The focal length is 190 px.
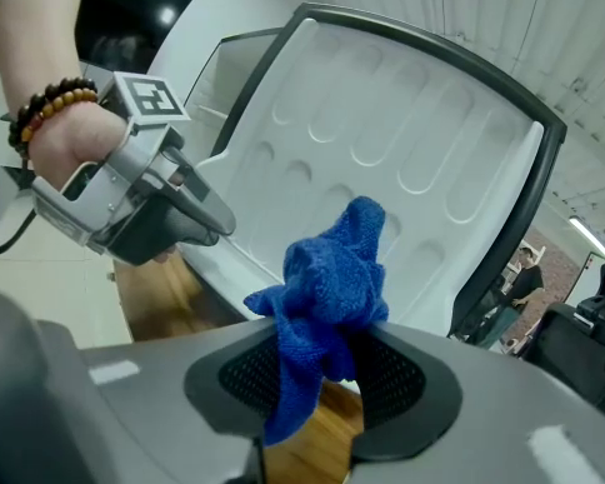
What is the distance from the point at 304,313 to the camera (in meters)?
0.086

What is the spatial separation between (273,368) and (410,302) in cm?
18.3

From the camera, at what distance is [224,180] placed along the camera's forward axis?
25.3cm

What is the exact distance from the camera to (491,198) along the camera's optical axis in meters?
0.143

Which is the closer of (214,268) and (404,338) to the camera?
(404,338)

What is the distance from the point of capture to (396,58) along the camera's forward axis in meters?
0.148

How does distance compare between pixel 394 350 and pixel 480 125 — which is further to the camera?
pixel 480 125

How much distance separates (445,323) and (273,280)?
215 millimetres

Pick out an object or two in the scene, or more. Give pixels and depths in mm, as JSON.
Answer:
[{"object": "cloth", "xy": [329, 283], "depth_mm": 75}]

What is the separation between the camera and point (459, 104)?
136 millimetres

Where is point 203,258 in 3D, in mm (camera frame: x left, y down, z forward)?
(139, 24, 254)

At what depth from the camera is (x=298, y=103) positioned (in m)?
0.206

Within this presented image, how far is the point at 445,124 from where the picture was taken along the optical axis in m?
0.149

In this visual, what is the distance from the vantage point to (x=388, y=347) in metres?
0.072

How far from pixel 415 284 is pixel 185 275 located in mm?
351

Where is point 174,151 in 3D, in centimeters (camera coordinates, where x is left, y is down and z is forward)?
(12.2, -8.0, 15.0)

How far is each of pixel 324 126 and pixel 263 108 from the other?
0.292ft

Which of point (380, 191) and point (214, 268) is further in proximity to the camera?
point (214, 268)
